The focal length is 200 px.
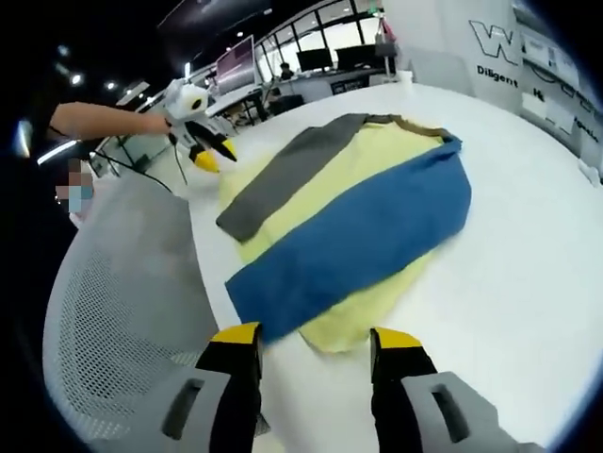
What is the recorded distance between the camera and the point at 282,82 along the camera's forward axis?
2.145 m

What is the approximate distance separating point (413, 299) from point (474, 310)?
2.37 inches

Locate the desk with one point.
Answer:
(528, 264)

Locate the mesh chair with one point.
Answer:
(122,293)

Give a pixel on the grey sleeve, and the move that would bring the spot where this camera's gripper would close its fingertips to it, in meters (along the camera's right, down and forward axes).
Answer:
(292, 169), offset (-0.044, -0.165, 0.185)

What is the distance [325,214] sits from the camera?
0.702 feet

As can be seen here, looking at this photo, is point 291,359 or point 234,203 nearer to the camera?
point 291,359

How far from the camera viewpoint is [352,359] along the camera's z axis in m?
0.126

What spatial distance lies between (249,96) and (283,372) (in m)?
0.806

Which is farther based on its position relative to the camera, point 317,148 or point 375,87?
point 375,87

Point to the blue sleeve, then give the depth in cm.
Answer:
(367, 236), 17.9 cm

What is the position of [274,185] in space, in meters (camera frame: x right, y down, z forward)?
(-0.058, -0.077, 0.293)

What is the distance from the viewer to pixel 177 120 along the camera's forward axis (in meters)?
0.242

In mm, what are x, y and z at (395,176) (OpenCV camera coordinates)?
(98, -71, 215)

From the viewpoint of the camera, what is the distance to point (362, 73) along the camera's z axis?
5.551ft

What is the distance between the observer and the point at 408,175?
212mm

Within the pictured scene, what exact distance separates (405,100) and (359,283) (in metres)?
0.674

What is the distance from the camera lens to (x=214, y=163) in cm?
29.4

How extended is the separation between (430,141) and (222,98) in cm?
85.8

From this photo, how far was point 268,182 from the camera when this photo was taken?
30.3cm

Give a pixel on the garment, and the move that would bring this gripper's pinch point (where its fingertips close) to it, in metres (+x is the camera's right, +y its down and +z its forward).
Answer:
[377, 160], offset (0.080, -0.162, 0.130)

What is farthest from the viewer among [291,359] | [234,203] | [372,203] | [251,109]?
[251,109]
